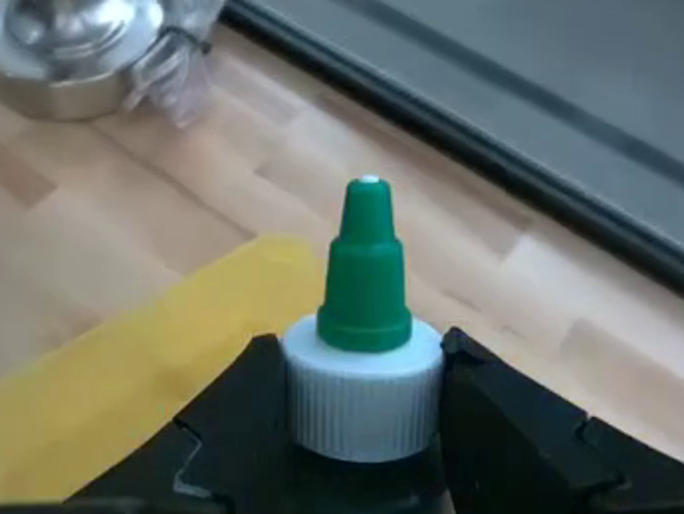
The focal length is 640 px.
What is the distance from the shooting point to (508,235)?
420 mm

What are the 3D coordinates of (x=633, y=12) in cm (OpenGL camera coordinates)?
(89.9, 75.3, -202.2)

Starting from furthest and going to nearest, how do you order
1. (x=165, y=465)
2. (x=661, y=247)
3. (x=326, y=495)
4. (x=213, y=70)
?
(x=213, y=70) > (x=661, y=247) > (x=326, y=495) > (x=165, y=465)

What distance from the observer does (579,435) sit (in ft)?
0.242

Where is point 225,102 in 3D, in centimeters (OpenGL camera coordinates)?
(-8.3, 10.9, -44.9)

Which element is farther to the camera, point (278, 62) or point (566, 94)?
point (566, 94)

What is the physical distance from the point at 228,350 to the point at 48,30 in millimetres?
238

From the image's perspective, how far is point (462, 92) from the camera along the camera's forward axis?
1736 mm

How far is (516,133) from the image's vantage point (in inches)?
66.03

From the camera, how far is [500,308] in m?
0.390

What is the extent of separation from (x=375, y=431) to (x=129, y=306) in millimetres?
290

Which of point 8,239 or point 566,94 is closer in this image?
point 8,239

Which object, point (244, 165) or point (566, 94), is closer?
point (244, 165)

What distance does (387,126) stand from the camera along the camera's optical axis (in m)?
0.457

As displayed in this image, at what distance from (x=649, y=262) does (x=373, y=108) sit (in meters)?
0.208

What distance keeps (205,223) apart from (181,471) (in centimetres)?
34.2

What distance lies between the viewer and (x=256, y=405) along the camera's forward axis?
7.9 centimetres

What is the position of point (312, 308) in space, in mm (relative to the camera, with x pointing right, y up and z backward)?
(-18, -30, -376)

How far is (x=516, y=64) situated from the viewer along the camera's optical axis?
1.827 m

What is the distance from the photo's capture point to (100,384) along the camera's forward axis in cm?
31.4

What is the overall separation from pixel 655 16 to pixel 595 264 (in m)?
1.944

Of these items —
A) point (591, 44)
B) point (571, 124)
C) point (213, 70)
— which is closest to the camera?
point (213, 70)

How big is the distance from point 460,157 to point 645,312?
152mm
